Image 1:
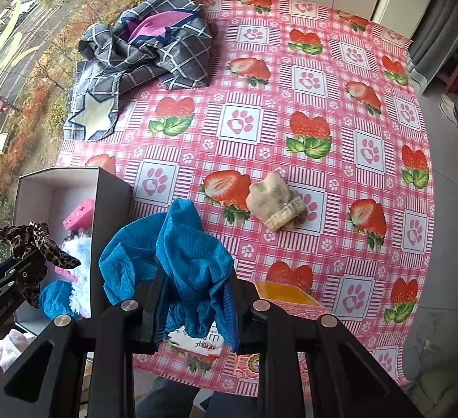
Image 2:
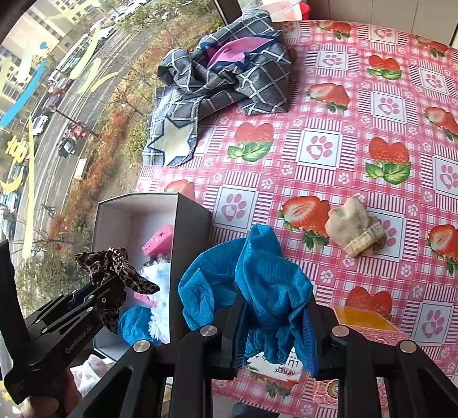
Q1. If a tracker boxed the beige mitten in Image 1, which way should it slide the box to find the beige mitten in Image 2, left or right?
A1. right

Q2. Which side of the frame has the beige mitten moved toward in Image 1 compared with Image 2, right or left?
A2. left

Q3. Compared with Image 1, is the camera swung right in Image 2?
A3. no

